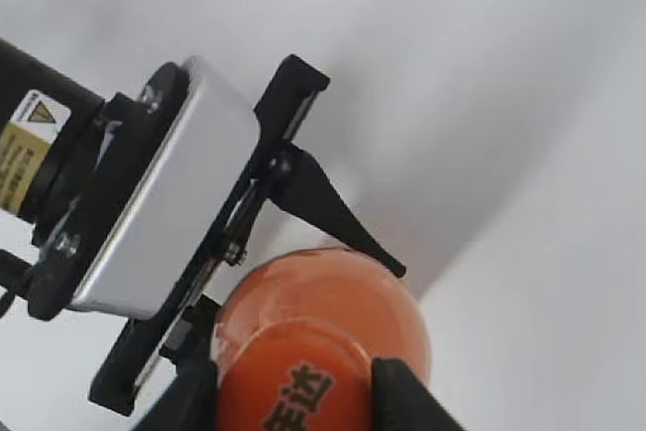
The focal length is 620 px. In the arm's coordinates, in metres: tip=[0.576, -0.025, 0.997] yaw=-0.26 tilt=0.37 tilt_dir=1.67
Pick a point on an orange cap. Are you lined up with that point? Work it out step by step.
Orange cap: pixel (293, 422)
Going straight down, the gripper lands at: (296, 409)
Gap right in the image ≈ 0.001 m
Gap up in the image ≈ 0.001 m
Image right, in the arm's axes = (cos(yaw), sin(yaw)) = (cos(-0.26), sin(-0.26)) = (0.966, -0.257)
Image up, in the arm's axes = (-sin(yaw), cos(yaw)) = (0.257, 0.966)
Move = gap right * image right + gap up * image up = 0.001 * (0.966, -0.257) + 0.001 * (0.257, 0.966) = (0.001, 0.001) m
New position = tip + move = (0.576, -0.025) + (0.001, 0.001) = (0.577, -0.024) m
Distance to move = sqrt(0.001^2 + 0.001^2) = 0.001 m
Lined up (within 0.02 m)? 0.001 < 0.02, so yes
